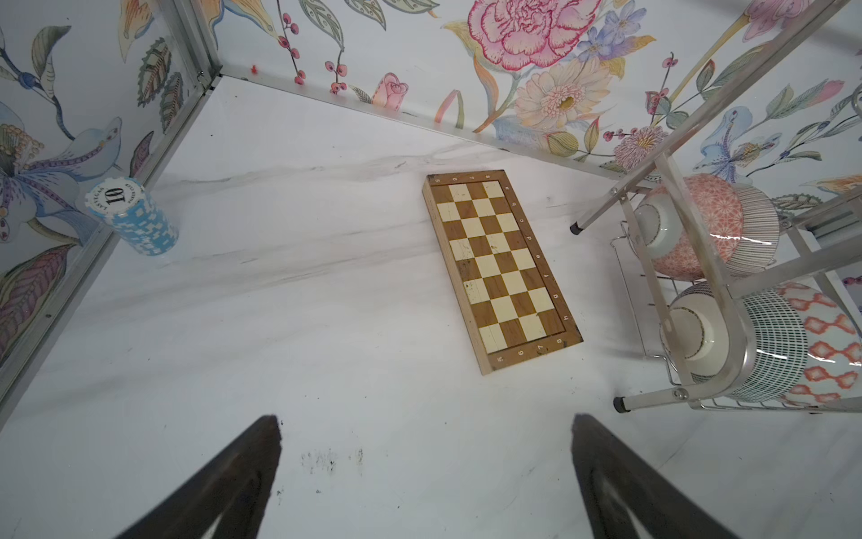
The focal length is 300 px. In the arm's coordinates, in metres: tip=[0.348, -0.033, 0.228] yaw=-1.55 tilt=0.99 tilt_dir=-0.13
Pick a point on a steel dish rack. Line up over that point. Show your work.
Steel dish rack: pixel (719, 299)
Spot straight below the gripper: (373, 441)
Offset right in the image ≈ 0.275 m
Offset up in the image ≈ 0.095 m
Image right, in the arm's axes = (cos(yaw), sin(yaw)) = (cos(-1.55), sin(-1.55)) = (0.021, -1.000)
Image up, in the arm's axes = (-sin(yaw), cos(yaw)) = (1.000, 0.021)
Move = offset right * image right + offset up * image up = 0.275 * (0.021, -1.000) + 0.095 * (1.000, 0.021) = (0.101, -0.273) m
Target = tip + move = (0.348, -0.033) + (0.101, -0.273) = (0.449, -0.306) m
Distance to move = sqrt(0.101^2 + (-0.273)^2) = 0.291 m
Lined up before moving (within 0.02 m)? 0.291 >= 0.02, so no
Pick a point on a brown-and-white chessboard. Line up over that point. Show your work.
Brown-and-white chessboard: pixel (501, 266)
Spot straight below the gripper: (373, 441)
Offset right in the image ≈ 0.136 m
Offset up in the image ≈ 0.169 m
Image right, in the arm's axes = (cos(yaw), sin(yaw)) = (cos(-1.55), sin(-1.55)) = (0.021, -1.000)
Image up, in the arm's axes = (-sin(yaw), cos(yaw)) = (1.000, 0.021)
Move = offset right * image right + offset up * image up = 0.136 * (0.021, -1.000) + 0.169 * (1.000, 0.021) = (0.172, -0.132) m
Target = tip + move = (0.348, -0.033) + (0.172, -0.132) = (0.520, -0.165) m
Distance to move = sqrt(0.172^2 + (-0.132)^2) = 0.217 m
Lined up before moving (within 0.02 m)? 0.217 >= 0.02, so no
